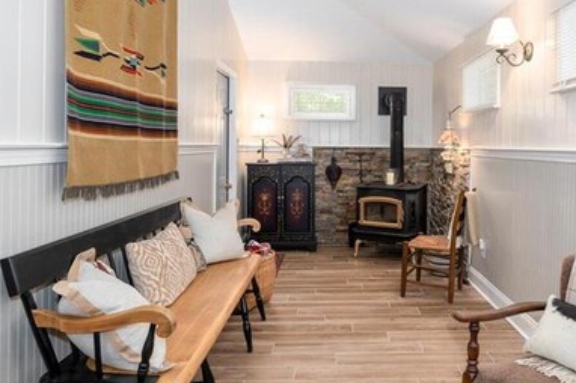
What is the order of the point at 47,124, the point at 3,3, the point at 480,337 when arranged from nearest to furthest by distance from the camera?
1. the point at 3,3
2. the point at 47,124
3. the point at 480,337

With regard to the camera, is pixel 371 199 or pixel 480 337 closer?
pixel 480 337

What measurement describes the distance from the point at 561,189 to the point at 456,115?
2281 mm

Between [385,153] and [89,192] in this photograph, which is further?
[385,153]

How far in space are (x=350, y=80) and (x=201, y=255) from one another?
11.8 ft

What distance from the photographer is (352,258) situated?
16.6 feet

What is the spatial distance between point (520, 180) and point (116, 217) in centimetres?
261

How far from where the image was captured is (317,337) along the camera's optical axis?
10.0 ft

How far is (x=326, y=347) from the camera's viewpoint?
290 centimetres

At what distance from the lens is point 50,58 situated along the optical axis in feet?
6.14

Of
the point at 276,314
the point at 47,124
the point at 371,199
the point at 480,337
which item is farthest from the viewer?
the point at 371,199

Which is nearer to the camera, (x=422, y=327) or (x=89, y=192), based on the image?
(x=89, y=192)

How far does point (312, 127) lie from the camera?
5796 millimetres

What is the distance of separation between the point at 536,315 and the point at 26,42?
10.2ft

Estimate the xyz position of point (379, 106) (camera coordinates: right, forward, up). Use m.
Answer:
(1.24, 5.66, 1.15)

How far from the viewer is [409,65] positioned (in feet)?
18.4

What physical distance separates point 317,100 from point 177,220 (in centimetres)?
311

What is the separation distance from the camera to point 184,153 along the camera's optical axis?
350cm

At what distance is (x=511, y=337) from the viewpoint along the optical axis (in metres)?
2.85

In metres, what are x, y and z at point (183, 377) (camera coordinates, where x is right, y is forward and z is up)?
(-0.35, 1.70, -0.65)

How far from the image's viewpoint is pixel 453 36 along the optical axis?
4.22m

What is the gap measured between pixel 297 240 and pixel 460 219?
2278 millimetres

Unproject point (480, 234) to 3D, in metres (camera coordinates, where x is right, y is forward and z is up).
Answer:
(1.73, 3.74, -0.38)
